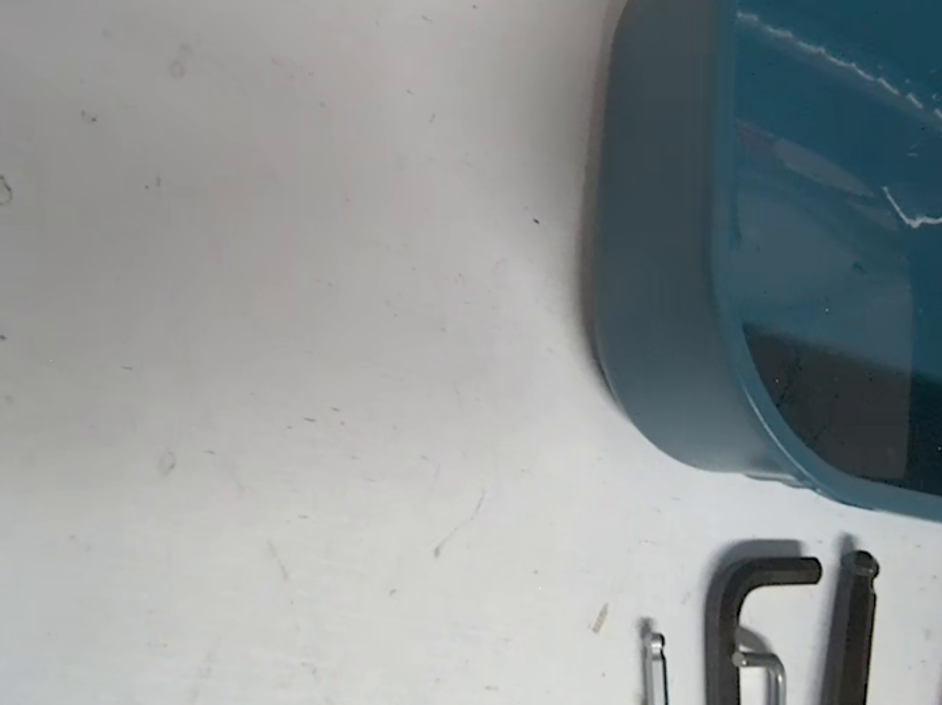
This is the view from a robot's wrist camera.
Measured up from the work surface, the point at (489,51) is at 0.0 cm.
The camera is 20.7 cm above the work surface.
